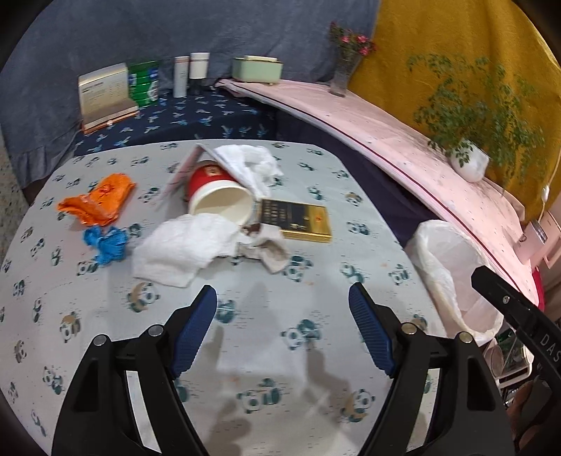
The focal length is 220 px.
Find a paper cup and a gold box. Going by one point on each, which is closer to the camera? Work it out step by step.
Paper cup: pixel (219, 196), depth ≈ 21.8 cm
Gold box: pixel (298, 220), depth ≈ 27.2 cm
Comparison: 21.8 < 27.2
Answer: paper cup
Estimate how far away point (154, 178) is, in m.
0.297
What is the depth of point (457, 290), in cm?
36.1
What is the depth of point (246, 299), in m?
0.199
